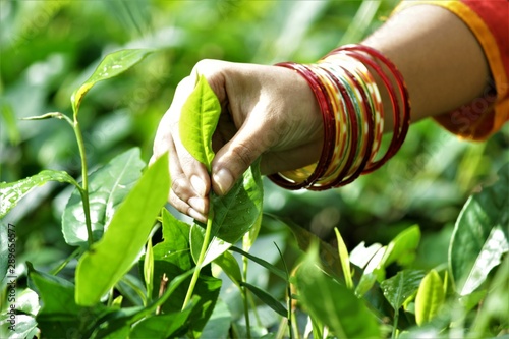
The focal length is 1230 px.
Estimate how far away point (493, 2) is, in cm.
70.7
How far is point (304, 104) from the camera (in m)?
0.556
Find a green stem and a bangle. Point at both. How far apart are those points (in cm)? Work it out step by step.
Green stem: pixel (83, 180), depth ≈ 48.5 cm
Bangle: pixel (349, 116), depth ≈ 56.8 cm
Gap in the image plane ≈ 11.5 cm
Depth gap = 56.8 − 48.5 = 8.3 cm
Total distance = √(gap in the image plane² + depth gap²) = √(11.5² + 8.3²) = 14.2 cm
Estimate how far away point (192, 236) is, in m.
0.467
